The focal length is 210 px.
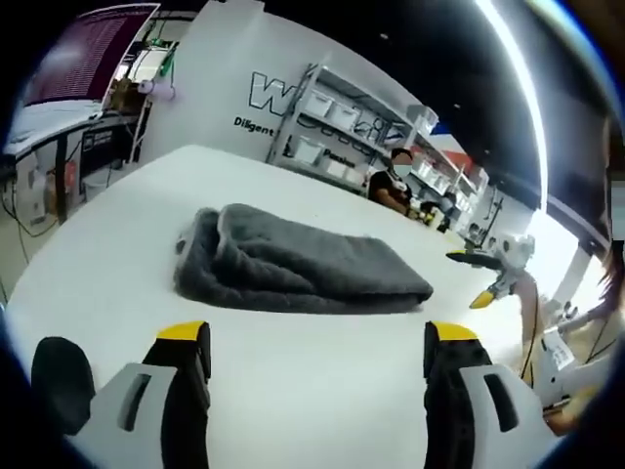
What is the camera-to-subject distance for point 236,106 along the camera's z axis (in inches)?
80.73

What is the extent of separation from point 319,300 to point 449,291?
432mm

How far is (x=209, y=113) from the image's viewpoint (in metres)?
1.951

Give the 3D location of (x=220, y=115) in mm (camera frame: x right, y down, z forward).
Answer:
(-1171, -1440, 2029)

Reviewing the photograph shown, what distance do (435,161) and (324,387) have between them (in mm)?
4466

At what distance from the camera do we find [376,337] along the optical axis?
224mm

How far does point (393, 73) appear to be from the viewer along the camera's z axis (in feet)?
7.762

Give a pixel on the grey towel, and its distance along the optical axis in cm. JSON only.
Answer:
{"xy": [293, 266], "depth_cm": 22.9}

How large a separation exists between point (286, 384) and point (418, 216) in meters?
1.524

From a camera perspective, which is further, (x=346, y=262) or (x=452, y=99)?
(x=452, y=99)

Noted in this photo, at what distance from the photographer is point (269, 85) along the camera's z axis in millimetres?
2055

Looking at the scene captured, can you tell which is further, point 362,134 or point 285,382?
point 362,134

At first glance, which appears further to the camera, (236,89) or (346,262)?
(236,89)

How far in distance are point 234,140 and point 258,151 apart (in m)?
0.351

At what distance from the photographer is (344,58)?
211.0cm

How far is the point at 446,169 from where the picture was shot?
360.4cm

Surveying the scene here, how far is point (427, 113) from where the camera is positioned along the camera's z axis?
2.301 metres

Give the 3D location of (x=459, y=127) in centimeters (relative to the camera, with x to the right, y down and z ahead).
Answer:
(282.9, -210.5, 296.5)
